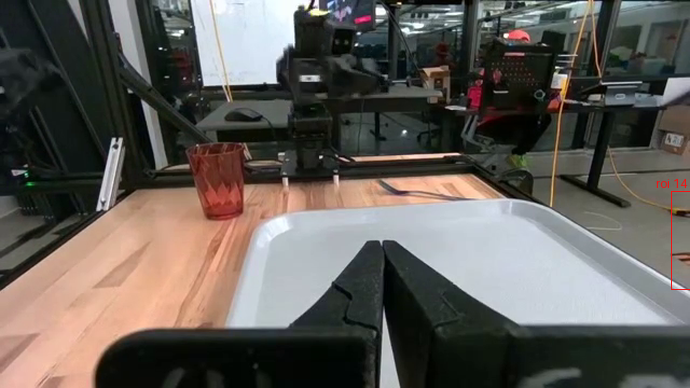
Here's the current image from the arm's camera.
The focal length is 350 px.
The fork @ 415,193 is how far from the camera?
I'd estimate 0.66 m.
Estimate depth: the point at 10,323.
It's 0.33 m away.
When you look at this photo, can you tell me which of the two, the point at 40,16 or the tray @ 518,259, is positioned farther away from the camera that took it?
The point at 40,16 is the more distant one.
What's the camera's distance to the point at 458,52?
Maybe 3.30 m.
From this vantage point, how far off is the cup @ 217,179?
Somewhere near 0.53 m.
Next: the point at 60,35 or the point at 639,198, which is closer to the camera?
That's the point at 60,35.
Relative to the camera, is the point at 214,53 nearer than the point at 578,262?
nope
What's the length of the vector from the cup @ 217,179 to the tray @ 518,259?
roughly 0.44 m
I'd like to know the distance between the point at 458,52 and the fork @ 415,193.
Estimated: 3.10 m.
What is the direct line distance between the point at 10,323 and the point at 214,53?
About 2.58 m apart.
